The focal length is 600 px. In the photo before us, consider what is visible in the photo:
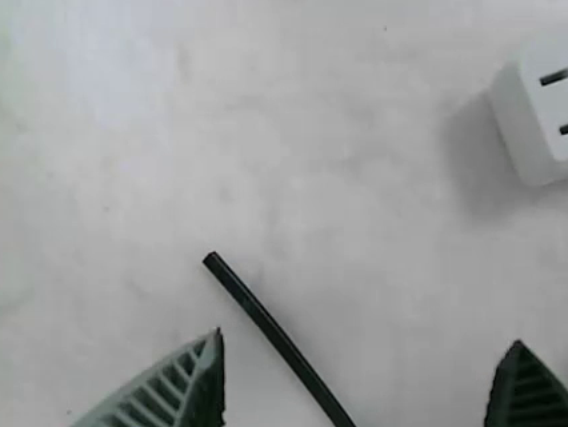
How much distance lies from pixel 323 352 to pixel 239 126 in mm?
62

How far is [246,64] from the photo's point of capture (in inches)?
6.31

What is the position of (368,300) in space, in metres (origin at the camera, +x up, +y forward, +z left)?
(-0.023, 0.156, -0.022)

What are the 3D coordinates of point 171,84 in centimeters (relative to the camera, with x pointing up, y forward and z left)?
(3.4, 16.0, 3.0)

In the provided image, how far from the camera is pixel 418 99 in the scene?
0.162 metres

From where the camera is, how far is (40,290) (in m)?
0.157

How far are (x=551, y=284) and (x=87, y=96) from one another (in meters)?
0.131

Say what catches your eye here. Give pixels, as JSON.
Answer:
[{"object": "black cable", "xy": [294, 355]}]

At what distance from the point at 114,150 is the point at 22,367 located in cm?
6.2

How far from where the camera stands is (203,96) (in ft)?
0.523

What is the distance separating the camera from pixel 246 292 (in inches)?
5.93

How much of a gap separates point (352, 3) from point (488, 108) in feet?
0.149

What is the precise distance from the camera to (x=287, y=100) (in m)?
0.160

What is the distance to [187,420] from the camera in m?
0.098

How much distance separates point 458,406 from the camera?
154 millimetres
